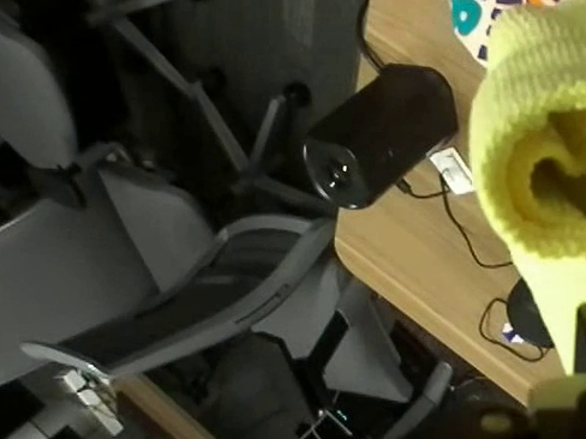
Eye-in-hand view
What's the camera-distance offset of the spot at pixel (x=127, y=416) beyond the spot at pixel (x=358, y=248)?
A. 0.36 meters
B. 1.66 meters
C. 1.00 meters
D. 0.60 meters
B.

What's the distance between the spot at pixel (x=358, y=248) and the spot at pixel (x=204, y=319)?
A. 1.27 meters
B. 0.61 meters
B.

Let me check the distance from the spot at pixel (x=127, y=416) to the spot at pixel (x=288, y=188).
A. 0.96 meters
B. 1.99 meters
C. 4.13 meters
A.

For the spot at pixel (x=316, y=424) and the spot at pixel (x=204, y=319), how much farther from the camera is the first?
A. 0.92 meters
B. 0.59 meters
A.

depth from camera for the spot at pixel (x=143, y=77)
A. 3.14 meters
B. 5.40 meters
A.

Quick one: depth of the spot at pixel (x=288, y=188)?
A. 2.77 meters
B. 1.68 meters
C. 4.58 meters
A.

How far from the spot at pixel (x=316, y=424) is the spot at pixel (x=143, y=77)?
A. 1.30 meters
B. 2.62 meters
A.

